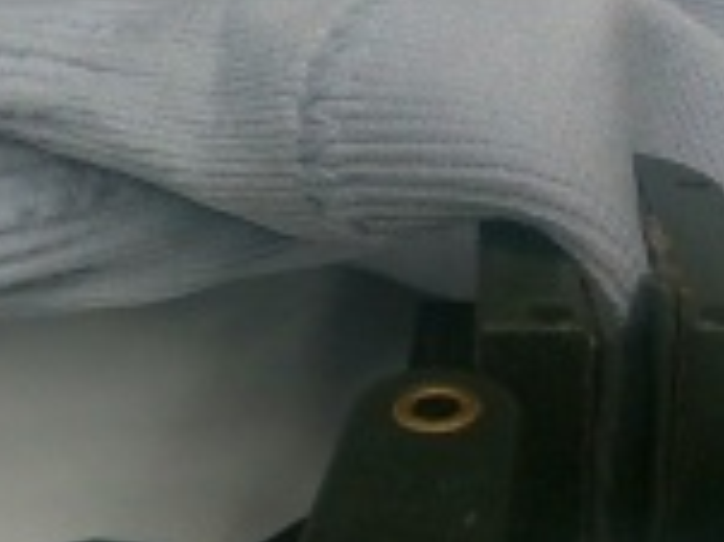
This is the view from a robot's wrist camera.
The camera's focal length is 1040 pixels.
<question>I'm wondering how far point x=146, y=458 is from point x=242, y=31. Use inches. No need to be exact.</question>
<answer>4</answer>
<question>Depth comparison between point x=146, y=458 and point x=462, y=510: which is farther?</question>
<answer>point x=146, y=458</answer>
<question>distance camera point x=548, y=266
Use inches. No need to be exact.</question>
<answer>4</answer>
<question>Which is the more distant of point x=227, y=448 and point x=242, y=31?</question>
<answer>point x=227, y=448</answer>
